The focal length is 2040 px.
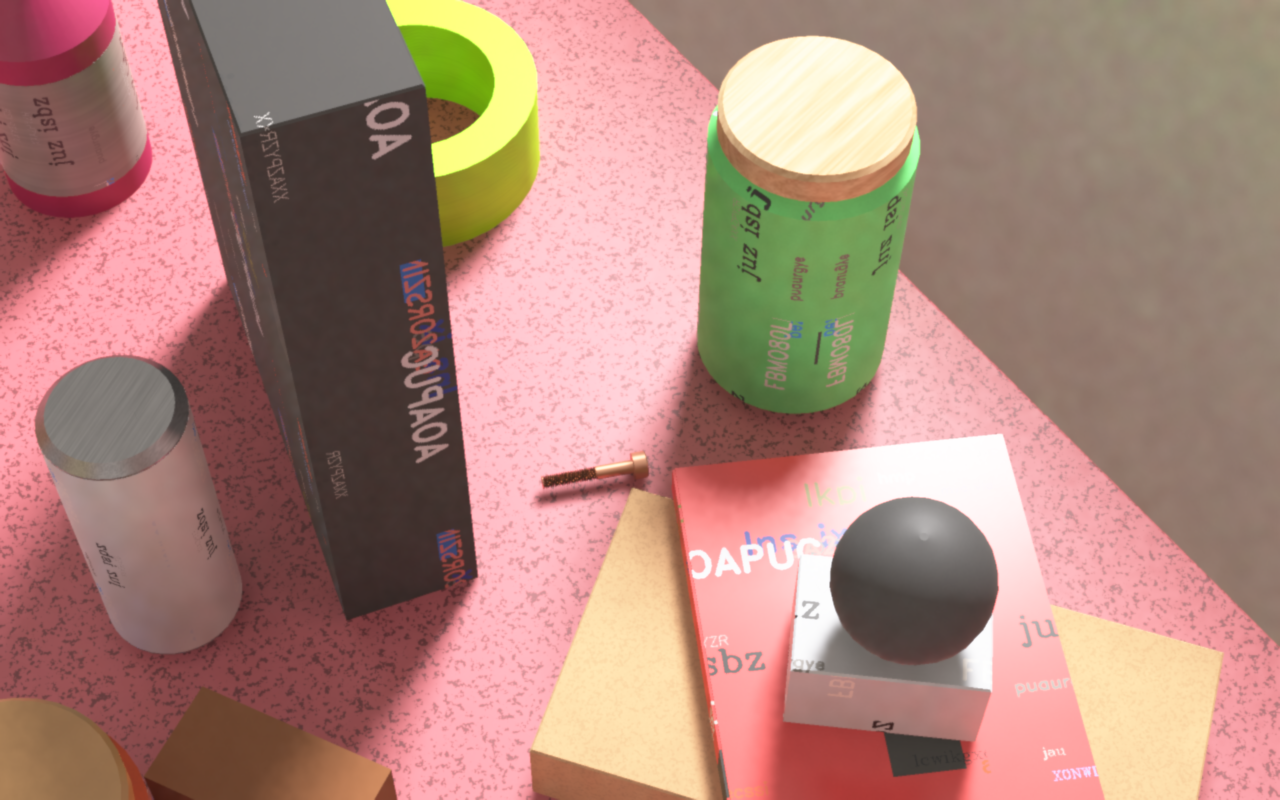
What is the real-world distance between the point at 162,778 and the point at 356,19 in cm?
28.1

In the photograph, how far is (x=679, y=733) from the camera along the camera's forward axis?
74.5 cm

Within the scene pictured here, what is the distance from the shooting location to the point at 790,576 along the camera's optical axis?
0.767 meters

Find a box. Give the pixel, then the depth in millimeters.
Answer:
(337, 274), 643 millimeters

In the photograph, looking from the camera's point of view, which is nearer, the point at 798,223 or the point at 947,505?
the point at 947,505

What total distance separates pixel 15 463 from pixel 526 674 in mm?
238

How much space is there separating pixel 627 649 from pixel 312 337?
0.184 metres

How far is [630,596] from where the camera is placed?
0.778 m

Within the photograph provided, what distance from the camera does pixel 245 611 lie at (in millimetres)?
814

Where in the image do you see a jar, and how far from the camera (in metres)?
[804, 222], 0.763 metres

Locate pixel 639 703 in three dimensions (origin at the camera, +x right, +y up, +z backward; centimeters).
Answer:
(0.0, -11.2, -75.2)

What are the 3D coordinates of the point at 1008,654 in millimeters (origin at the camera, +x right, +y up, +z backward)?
(135, -94, -749)

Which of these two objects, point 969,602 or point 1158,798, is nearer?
point 969,602

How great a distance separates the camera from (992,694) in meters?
0.739

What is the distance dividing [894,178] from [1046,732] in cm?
21.3

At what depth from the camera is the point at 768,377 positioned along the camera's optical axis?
2.778ft

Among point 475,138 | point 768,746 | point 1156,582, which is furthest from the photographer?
point 475,138

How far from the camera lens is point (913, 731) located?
28.59 inches

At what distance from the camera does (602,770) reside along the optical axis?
0.736 m
